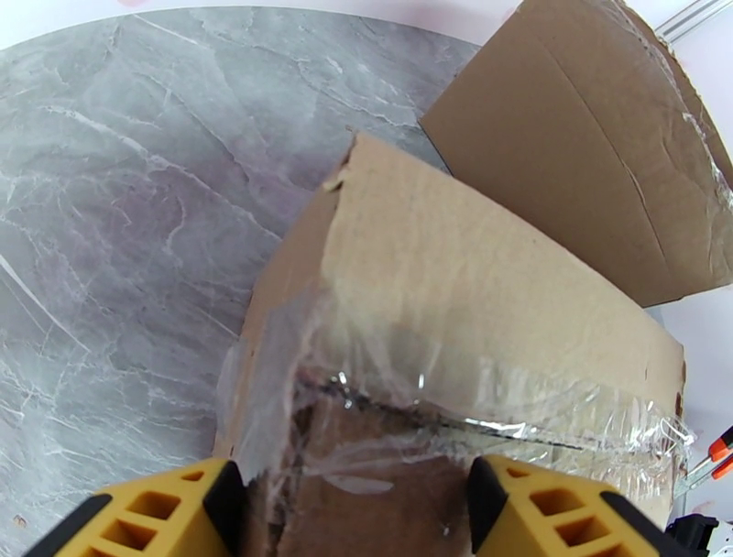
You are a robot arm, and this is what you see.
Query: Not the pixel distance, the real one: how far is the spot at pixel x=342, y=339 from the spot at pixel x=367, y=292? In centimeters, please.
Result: 1.3 cm
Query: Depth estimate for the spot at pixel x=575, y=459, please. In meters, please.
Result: 0.112 m
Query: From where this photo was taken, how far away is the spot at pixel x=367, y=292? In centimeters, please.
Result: 9.2 cm
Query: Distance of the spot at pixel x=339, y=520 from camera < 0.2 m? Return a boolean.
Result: true
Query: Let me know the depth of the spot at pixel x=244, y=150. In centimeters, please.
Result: 26.1 cm
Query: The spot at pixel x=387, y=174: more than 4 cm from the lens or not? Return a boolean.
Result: true
